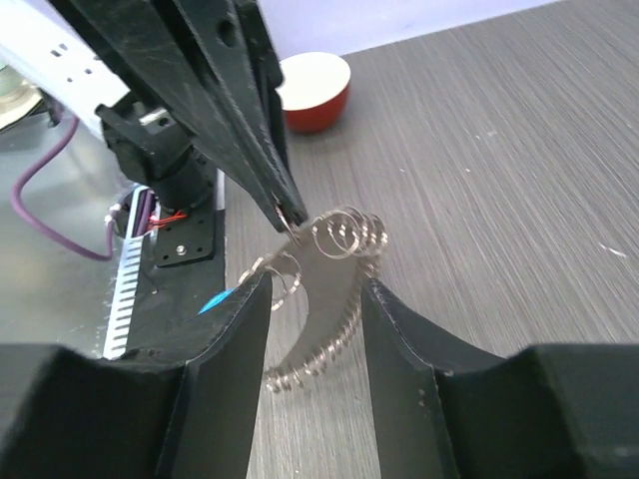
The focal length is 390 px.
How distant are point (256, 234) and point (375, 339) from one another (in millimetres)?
349

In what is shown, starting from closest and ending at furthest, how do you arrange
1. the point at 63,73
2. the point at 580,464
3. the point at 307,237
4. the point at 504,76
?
the point at 580,464, the point at 307,237, the point at 63,73, the point at 504,76

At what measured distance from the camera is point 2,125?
64.6 cm

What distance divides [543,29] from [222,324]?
2.168ft

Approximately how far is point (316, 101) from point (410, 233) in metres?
0.236

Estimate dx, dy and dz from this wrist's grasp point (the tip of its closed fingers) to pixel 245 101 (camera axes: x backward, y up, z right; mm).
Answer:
(-5, 73, -27)

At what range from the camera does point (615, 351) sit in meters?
0.035

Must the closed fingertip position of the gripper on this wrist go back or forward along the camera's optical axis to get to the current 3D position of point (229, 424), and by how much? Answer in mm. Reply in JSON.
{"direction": "back", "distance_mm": 66}

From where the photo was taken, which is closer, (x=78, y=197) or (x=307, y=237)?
(x=307, y=237)

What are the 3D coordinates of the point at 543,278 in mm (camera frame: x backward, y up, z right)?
(-351, -36, 202)

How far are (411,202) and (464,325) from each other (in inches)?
5.79

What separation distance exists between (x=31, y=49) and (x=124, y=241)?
214 millimetres

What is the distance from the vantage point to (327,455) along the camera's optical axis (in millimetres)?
303

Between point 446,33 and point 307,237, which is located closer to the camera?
point 307,237

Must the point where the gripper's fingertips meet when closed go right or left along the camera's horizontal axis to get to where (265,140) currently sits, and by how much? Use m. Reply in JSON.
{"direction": "left", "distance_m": 0.020}

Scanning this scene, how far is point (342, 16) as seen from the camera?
632 millimetres

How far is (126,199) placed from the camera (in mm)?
513

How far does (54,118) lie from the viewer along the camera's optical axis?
0.656 meters

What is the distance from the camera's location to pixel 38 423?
0.032 m

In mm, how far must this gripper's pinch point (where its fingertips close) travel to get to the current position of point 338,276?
46

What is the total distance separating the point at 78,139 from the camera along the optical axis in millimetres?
610

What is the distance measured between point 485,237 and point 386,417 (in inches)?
13.11

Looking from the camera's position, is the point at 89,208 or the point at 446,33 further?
the point at 446,33

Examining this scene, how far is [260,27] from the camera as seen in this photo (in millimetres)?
179

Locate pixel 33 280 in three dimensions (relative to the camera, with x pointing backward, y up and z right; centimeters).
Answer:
(-46.0, -5.0, -34.2)

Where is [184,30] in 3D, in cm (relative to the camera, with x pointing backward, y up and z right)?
(-14.4, 7.8, -5.1)

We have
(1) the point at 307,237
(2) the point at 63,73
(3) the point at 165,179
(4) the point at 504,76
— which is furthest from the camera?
(4) the point at 504,76
